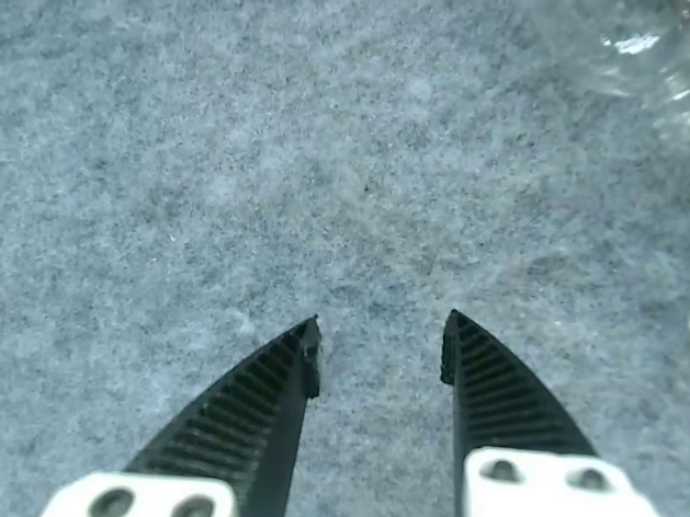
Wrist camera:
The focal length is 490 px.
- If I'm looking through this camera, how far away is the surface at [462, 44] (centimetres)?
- approx. 13.9 centimeters
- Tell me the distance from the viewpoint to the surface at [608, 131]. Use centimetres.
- approx. 13.1 centimeters
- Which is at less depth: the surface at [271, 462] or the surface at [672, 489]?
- the surface at [271, 462]
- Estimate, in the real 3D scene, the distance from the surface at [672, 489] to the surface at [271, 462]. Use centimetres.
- approx. 10.7 centimeters
